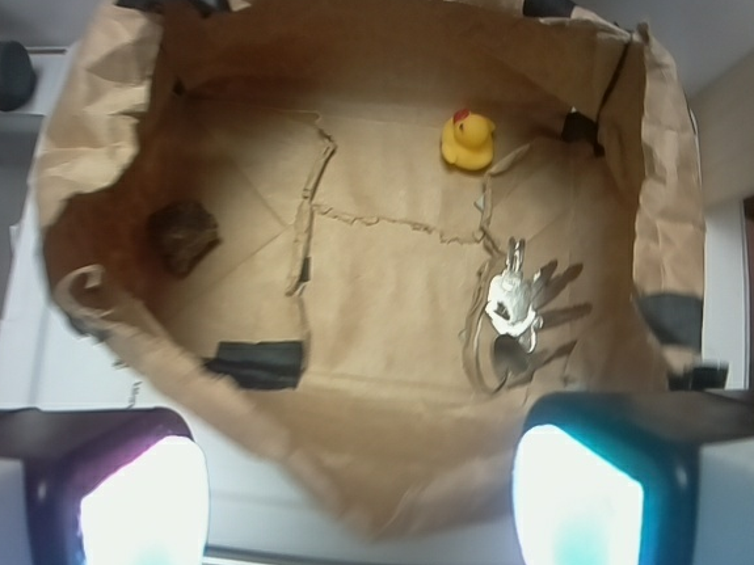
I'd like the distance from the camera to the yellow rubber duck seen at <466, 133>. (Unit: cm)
About 24 cm.
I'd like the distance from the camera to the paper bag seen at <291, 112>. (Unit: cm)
About 26 cm.
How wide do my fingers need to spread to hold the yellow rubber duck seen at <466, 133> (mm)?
About 29 mm.
